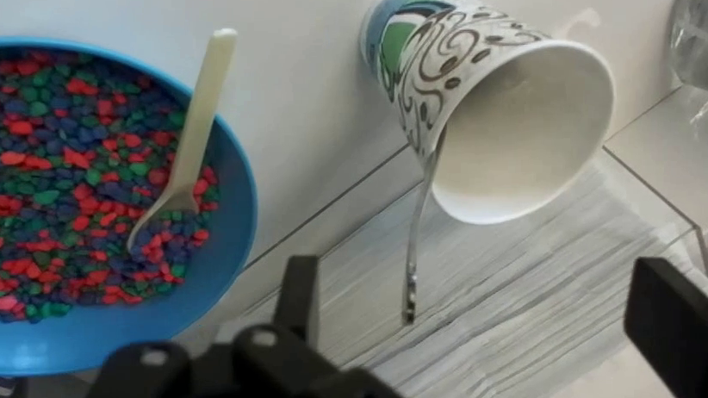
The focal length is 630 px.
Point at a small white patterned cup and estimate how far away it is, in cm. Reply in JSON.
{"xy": [441, 53], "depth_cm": 25.9}
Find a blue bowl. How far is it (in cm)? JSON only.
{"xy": [15, 355], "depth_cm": 30.6}
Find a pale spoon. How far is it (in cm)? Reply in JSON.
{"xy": [195, 127], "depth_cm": 25.0}
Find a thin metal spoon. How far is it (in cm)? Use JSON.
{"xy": [413, 247], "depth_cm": 37.2}
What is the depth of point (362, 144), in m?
0.375
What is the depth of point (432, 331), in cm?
33.3
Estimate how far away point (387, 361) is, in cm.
33.5
